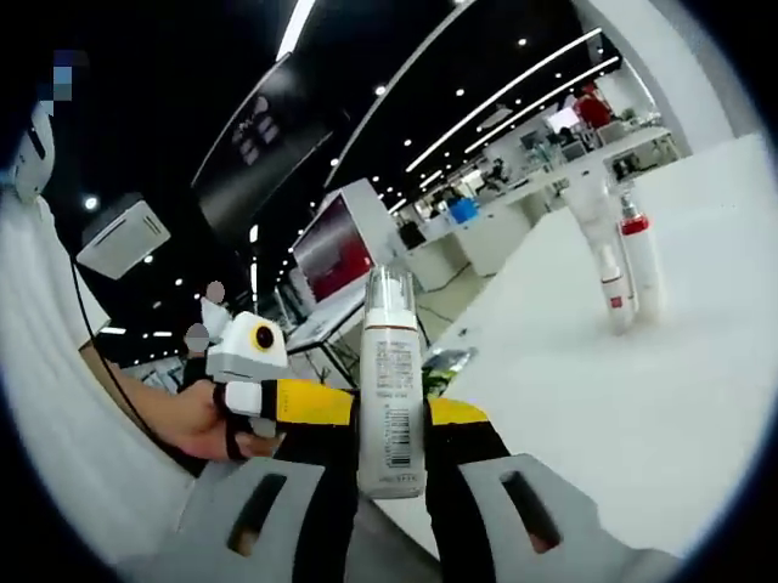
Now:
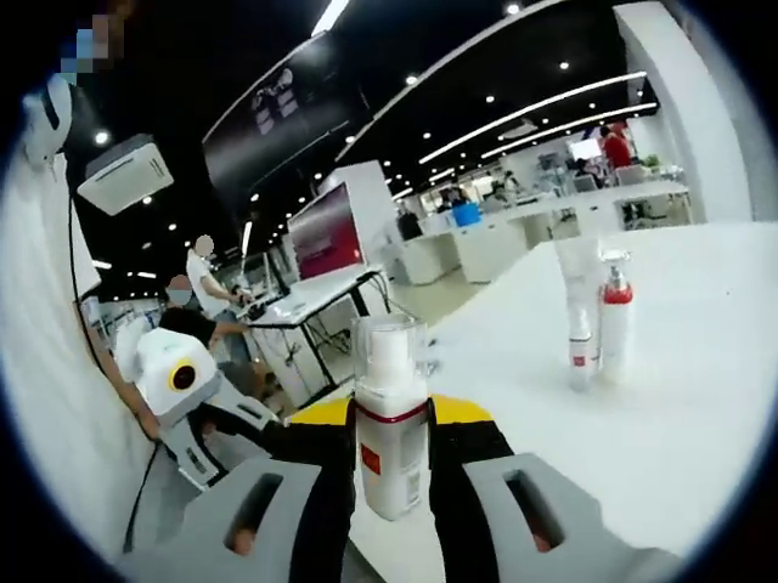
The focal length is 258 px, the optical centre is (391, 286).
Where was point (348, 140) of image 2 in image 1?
[333, 163]
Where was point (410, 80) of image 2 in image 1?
[379, 91]
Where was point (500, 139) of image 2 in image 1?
[479, 130]
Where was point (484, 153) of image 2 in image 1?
[467, 148]
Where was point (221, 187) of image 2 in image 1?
[220, 227]
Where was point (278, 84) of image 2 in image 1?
[255, 113]
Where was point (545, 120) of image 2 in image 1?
[517, 101]
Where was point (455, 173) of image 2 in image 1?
[443, 174]
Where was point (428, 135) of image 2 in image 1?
[409, 142]
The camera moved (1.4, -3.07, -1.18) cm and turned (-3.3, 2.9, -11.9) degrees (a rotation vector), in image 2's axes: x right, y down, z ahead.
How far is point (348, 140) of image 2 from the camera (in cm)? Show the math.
Match in image 1: (333, 163)
Lens distortion: too large to triangulate
Depth: about 361.0 cm
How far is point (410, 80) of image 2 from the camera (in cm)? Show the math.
Match in image 1: (379, 91)
Lens distortion: too large to triangulate
Depth: about 228.8 cm
